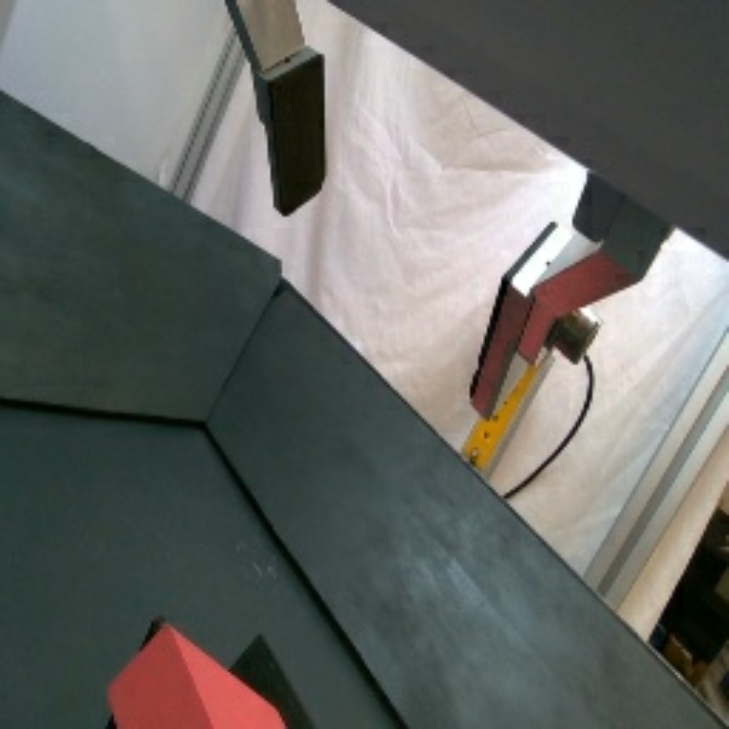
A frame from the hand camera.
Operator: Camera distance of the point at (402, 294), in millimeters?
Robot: Approx. 684 millimeters.
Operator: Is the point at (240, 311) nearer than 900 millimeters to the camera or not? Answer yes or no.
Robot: Yes.
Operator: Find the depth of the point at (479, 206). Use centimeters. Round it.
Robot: Approx. 65 centimeters.
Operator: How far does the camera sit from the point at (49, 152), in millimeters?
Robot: Approx. 419 millimeters.
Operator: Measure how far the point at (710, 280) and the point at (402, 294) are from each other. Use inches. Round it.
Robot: Approx. 15 inches.
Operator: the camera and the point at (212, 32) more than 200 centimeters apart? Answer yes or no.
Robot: No.
